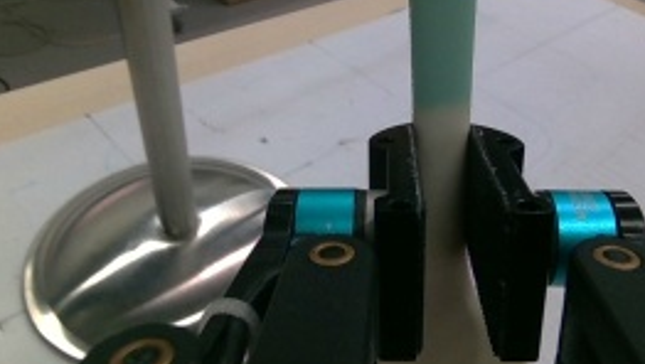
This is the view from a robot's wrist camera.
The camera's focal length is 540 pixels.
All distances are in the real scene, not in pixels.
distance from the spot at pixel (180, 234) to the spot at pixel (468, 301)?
8.8 in
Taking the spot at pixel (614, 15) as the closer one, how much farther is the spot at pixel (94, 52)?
40.4 in
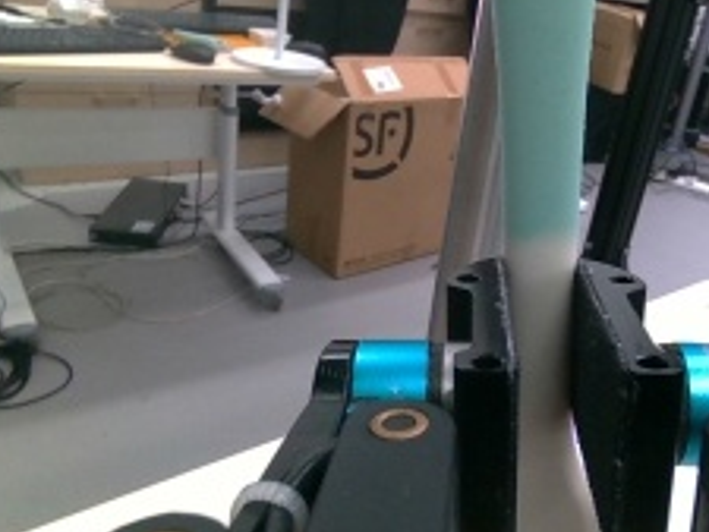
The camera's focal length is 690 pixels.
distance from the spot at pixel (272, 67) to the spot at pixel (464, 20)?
68.1 in
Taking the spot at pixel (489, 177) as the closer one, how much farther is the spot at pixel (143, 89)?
74.1 in
